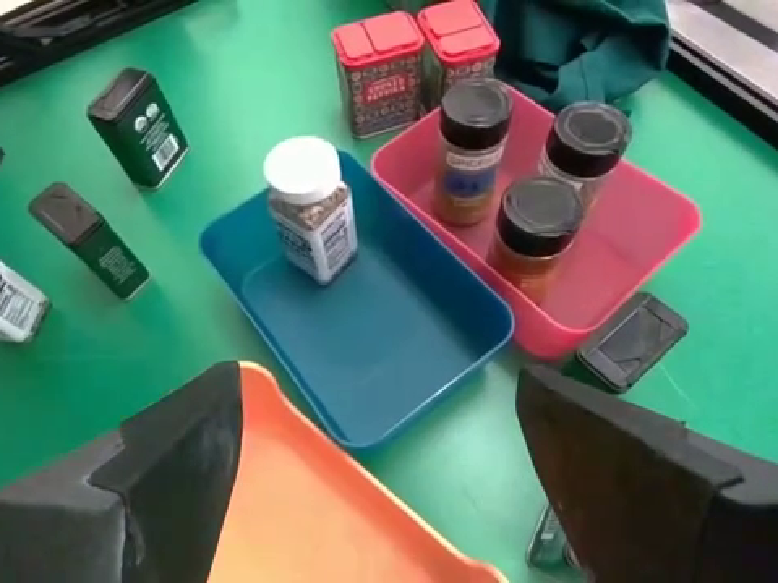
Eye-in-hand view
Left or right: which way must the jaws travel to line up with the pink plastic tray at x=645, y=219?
right

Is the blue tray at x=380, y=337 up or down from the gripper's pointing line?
down

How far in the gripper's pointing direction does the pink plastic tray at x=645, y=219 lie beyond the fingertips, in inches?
10

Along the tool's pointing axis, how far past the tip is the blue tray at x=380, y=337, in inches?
10

